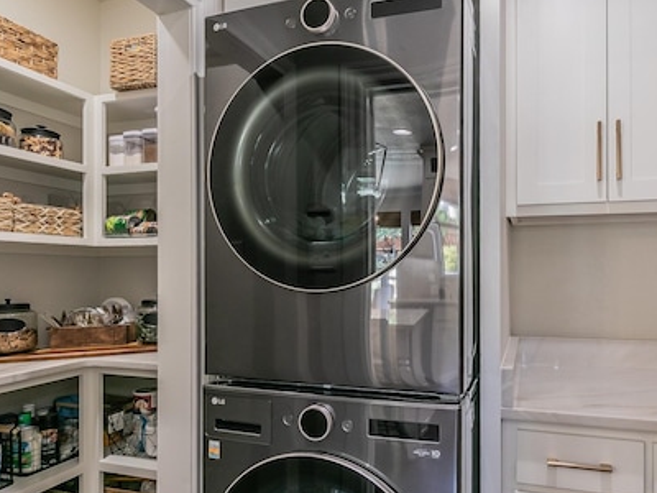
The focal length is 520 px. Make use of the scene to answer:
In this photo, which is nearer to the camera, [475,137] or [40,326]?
[475,137]

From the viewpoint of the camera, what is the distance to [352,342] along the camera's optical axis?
120 centimetres

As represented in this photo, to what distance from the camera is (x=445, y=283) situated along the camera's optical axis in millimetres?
1110

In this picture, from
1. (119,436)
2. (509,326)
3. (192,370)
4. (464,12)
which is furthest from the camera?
(119,436)

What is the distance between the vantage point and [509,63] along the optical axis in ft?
5.61

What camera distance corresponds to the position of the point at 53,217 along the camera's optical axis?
2259 mm

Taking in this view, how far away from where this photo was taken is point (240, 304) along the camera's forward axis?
4.37 feet

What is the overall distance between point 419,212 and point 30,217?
5.60ft

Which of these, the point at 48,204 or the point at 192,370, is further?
the point at 48,204

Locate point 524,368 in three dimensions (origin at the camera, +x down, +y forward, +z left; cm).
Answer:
(43, 174, -70)

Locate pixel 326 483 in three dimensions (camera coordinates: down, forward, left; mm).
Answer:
(553, 1184, 2)

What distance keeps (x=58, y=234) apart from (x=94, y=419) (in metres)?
0.78

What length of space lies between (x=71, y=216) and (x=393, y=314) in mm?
1725

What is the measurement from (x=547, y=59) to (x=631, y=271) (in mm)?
812

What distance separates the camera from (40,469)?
2.08 metres

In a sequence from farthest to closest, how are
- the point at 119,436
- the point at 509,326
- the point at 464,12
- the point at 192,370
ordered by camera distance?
the point at 119,436, the point at 509,326, the point at 192,370, the point at 464,12

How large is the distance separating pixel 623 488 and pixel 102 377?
1.95 meters

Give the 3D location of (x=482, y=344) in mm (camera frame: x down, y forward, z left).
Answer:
(249, 1266, -393)

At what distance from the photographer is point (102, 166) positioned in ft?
7.86

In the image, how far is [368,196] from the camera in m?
1.18

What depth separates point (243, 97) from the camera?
133cm

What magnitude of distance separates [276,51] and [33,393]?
1.93m
